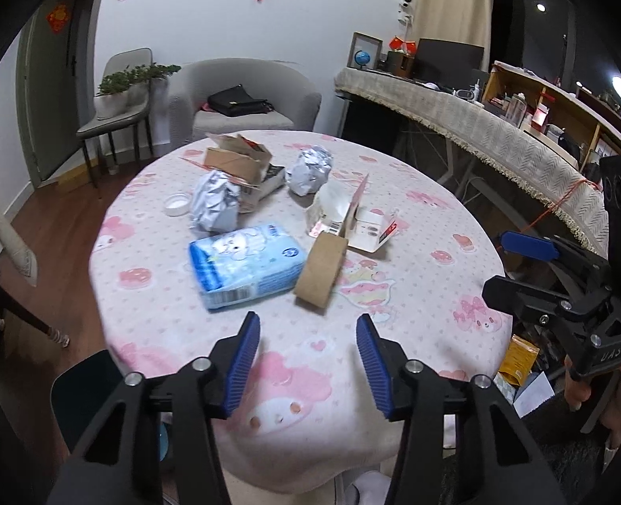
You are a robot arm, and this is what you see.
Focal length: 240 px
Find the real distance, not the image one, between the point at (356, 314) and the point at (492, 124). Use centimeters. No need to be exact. about 87cm
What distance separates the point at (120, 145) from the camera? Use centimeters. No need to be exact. about 120cm
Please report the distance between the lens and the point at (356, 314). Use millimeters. about 164mm
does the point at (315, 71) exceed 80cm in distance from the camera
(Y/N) Y
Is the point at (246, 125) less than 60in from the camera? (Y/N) Y
